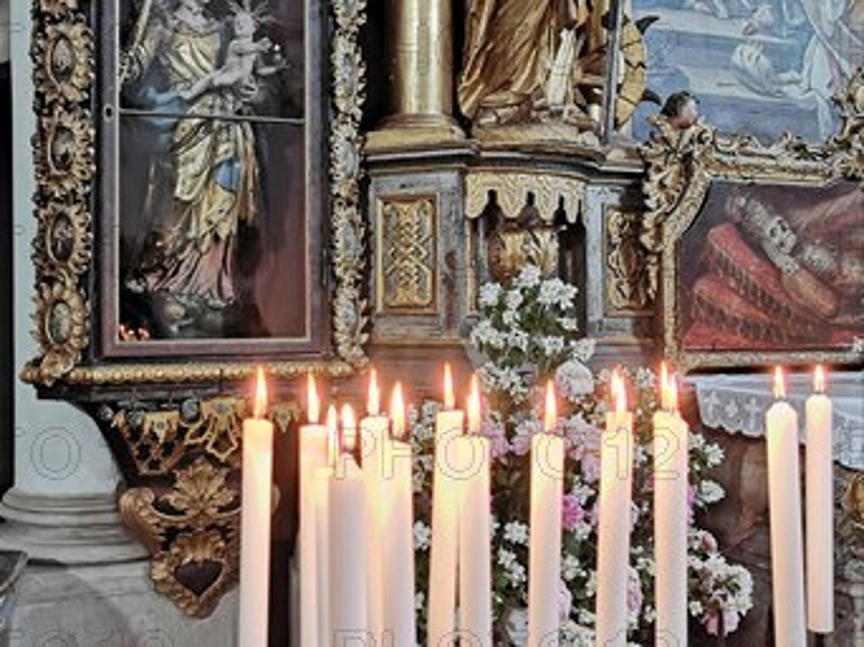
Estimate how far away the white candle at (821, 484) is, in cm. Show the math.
Endpoints: (819, 366), (818, 634)
True size: about 33.0 cm
Size in pixels = sqrt((819 - 818)^2 + (634 - 366)^2) = 268 px
Focal length: about 1180 px
Depth = focal length * true size / size in pixels = 1180 * 33.0 / 268 = 145.3 cm
